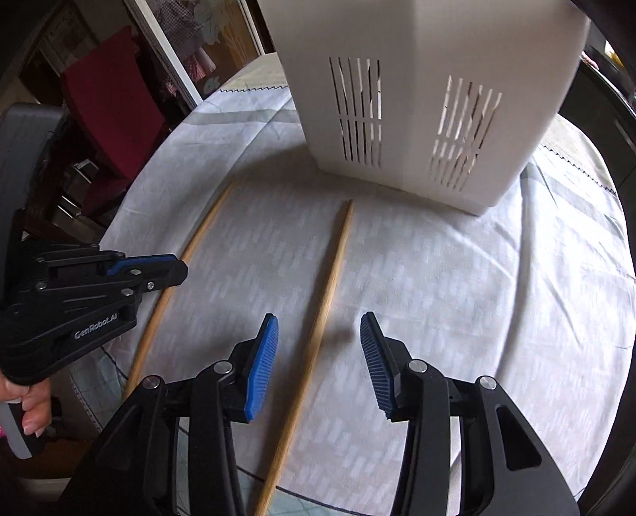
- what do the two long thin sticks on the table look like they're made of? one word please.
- wood
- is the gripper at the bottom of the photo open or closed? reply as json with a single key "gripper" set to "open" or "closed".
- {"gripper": "open"}
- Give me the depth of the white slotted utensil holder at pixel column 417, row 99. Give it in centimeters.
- I'd estimate 8.6 cm.
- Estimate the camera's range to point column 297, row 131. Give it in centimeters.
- I'd estimate 20.2 cm.
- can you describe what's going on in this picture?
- a black gripper with blue pads is held over a table covered with a pale cloth, where two thin sticks lie near a white container with slots in its sides. another black gripper comes in from the left, with someone's hand visible beside it. a dark red chair stands in the background.
